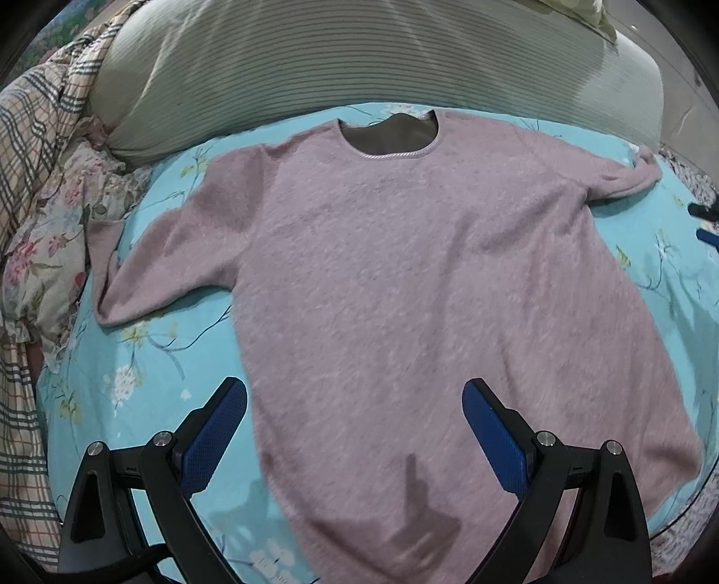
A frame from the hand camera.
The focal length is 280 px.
Work out how far the pink sweater seen at <405, 279> is from the camera's viewpoint.

250 mm.

The pink sweater seen at <405, 279> and the floral bedspread seen at <148, 360>: distance?

296 mm.

What is the distance between the camera and the floral bedspread seen at <148, 360>?

250 mm.

How far back from the lens is pixel <394, 228>?

274 mm.

Guess how far pixel <241, 507> is from the lens.

182 mm.

what is distance of pixel <173, 405> to the camera

229 mm.

